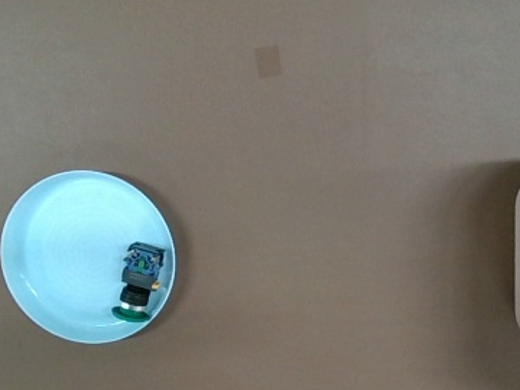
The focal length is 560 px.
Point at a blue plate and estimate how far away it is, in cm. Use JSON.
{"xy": [74, 223], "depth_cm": 59.5}
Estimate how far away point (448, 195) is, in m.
0.579
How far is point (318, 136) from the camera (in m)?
0.572
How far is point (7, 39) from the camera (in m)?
0.565
